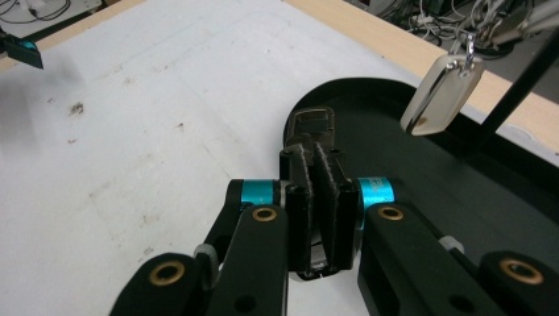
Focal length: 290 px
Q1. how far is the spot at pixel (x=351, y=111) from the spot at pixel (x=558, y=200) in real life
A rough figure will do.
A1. They're about 19cm apart.

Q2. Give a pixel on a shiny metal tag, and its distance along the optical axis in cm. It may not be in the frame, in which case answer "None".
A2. (x=441, y=95), 20cm

